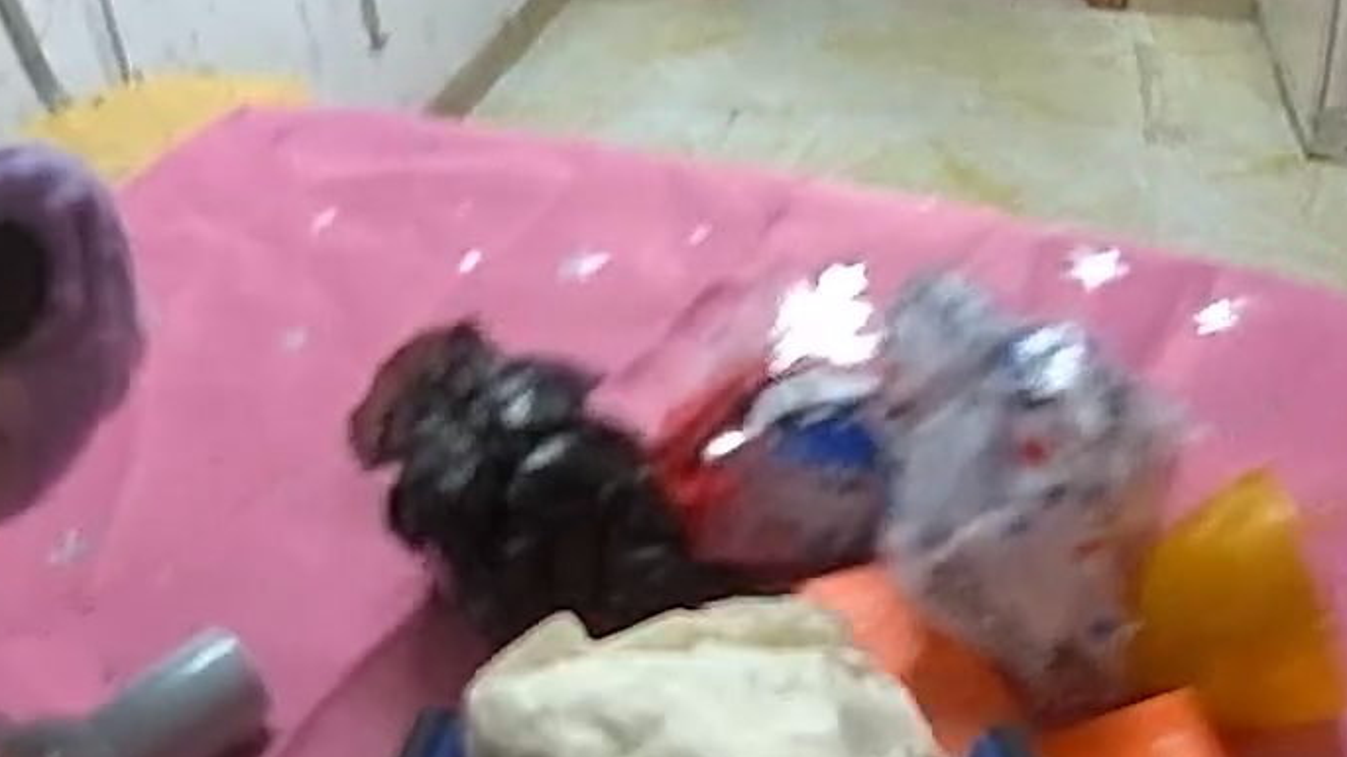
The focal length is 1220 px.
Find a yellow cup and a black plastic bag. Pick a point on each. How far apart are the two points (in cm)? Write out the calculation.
Yellow cup: pixel (1249, 581), depth ≈ 16.6 cm
Black plastic bag: pixel (520, 474), depth ≈ 18.9 cm
Gap in the image plane ≈ 11.0 cm
Depth gap = 18.9 - 16.6 = 2.3 cm
Straight-line distance = sqrt(gap in the image plane^2 + depth gap^2) = sqrt(11.0^2 + 2.3^2) = 11.2 cm
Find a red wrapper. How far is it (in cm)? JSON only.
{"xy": [797, 437], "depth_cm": 20.0}
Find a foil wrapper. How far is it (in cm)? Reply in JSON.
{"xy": [1021, 463], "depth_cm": 15.6}
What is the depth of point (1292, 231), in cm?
160.5
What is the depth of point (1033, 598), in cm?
16.1
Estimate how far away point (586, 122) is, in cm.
202.8
